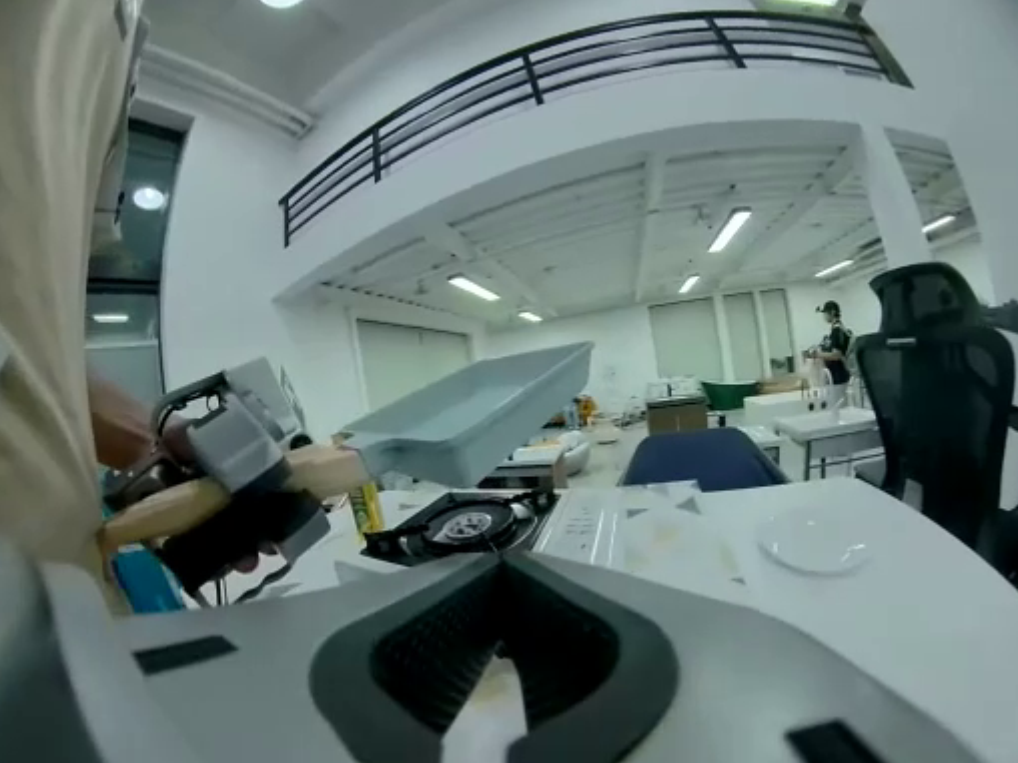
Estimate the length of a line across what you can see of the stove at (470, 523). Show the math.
True size ≈ 24.4 cm
Endpoints: (367, 538), (550, 512)
Size in the image = √((550 − 367)² + (538 − 512)²) = 185 px
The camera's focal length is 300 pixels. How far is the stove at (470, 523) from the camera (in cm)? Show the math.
Distance = focal length × true size ÷ size in the image = 300 × 24.4 ÷ 185 = 39.6 cm
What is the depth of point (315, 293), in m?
3.221
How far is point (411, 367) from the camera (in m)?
4.881
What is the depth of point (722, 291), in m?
5.034
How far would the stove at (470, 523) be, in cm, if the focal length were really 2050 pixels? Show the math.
Distance = focal length × true size ÷ size in the image = 2050 × 24.4 ÷ 185 = 270.4 cm
